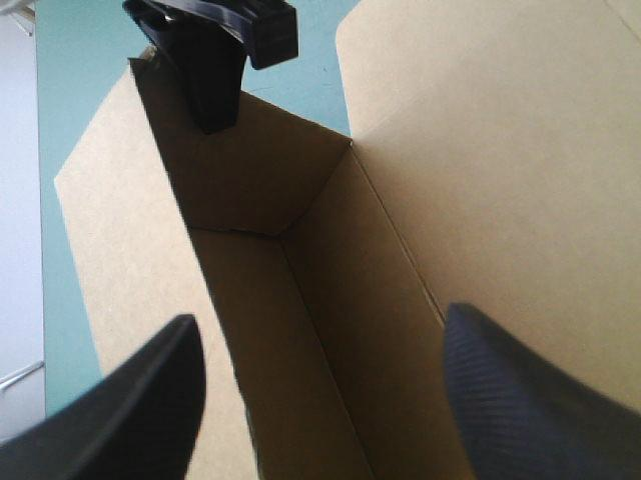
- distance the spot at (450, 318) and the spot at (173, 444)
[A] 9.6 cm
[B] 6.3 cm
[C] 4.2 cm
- B
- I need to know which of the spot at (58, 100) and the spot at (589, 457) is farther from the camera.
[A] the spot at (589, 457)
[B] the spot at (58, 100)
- B
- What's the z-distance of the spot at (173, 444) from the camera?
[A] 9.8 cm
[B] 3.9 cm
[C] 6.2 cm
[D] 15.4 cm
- A
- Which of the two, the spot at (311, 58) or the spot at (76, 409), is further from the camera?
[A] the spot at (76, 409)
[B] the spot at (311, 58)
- B
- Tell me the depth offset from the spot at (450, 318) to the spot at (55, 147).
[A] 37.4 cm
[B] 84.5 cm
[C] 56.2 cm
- C
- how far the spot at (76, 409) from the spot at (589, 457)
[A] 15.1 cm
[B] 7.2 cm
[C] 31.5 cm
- B
